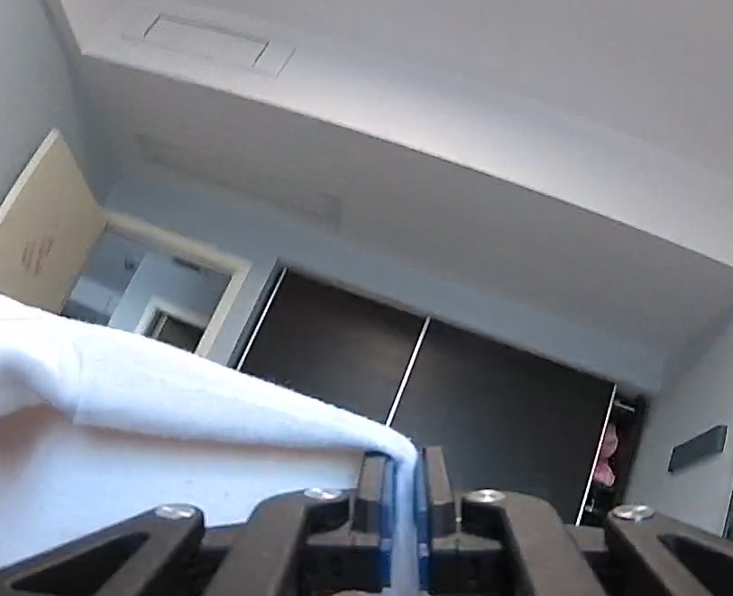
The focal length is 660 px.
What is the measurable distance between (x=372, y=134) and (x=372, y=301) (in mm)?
997

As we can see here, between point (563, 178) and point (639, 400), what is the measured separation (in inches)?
52.84

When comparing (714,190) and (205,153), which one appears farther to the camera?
(205,153)

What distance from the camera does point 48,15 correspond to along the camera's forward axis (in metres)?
2.204

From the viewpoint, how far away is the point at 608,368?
295.4 cm

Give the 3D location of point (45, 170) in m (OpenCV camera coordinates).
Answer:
(-1.318, -0.518, 2.528)

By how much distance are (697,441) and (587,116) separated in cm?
124.3

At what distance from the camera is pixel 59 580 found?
71mm

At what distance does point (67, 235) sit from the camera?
9.352 ft

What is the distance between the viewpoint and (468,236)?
2.664 m

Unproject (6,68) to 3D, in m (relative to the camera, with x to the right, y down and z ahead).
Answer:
(-1.307, -0.824, 2.103)

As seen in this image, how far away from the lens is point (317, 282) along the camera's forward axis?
10.265 feet

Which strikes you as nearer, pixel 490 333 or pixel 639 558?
pixel 639 558

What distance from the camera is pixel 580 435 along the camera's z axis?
2.897 m

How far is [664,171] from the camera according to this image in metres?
2.221

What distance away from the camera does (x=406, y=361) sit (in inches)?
118.15

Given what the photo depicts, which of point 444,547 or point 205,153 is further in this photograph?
point 205,153

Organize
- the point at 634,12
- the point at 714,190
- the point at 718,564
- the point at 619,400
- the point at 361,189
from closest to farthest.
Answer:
1. the point at 718,564
2. the point at 634,12
3. the point at 714,190
4. the point at 361,189
5. the point at 619,400

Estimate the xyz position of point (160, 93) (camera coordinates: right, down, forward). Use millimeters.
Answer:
(-818, -802, 2505)

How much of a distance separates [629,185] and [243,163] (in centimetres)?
155.6

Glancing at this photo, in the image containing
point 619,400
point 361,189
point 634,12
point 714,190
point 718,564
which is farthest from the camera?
point 619,400

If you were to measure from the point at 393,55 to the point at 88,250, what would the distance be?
1748 mm

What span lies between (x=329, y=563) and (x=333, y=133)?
235.3 centimetres
